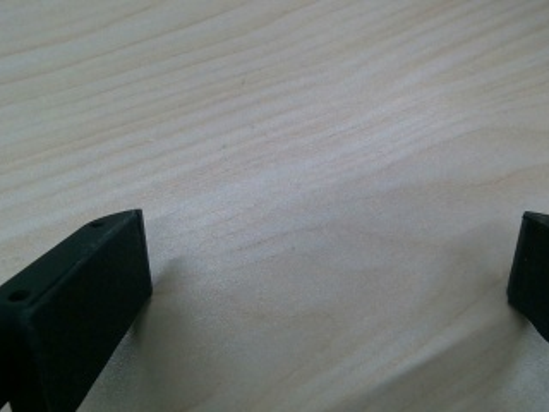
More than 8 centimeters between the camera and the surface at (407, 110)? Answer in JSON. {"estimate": true}
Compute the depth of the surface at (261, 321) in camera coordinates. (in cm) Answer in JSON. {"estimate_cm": 9.5}
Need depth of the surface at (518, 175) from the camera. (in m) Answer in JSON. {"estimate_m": 0.107}
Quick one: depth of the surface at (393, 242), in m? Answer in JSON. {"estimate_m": 0.101}
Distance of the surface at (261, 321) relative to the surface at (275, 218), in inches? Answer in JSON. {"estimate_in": 1.1}
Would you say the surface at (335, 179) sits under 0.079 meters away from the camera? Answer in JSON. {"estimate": false}
